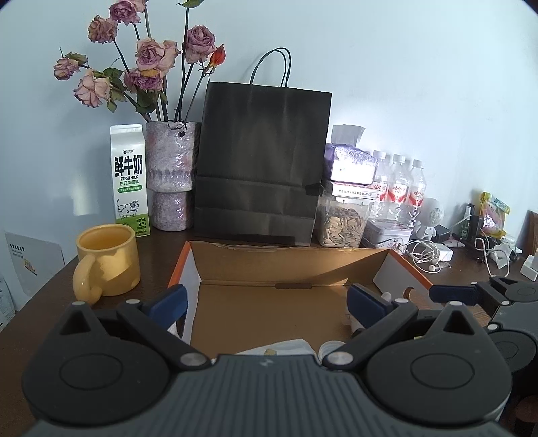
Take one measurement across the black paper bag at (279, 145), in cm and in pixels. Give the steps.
True span ≈ 24.9 cm
Endpoints: (200, 136), (324, 151)
Apparent span = √((324 - 200)² + (151 - 136)²) = 125 px
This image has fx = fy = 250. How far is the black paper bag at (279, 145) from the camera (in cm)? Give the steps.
Depth = focal length · true span / apparent span = 250 · 24.9 / 125 = 49.8 cm
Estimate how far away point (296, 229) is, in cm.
53.2
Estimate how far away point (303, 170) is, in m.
0.493
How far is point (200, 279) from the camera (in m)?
0.362
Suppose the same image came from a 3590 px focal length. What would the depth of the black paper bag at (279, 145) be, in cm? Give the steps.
Depth = focal length · true span / apparent span = 3590 · 24.9 / 125 = 715.1 cm
